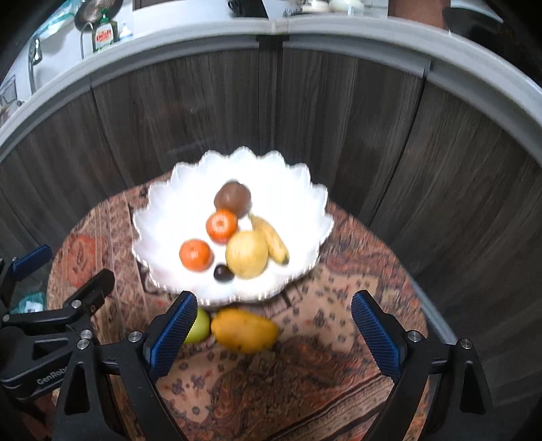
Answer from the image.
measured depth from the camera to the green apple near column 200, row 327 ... 0.205 m
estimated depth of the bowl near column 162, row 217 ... 0.303 m
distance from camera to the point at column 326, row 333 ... 0.229 m
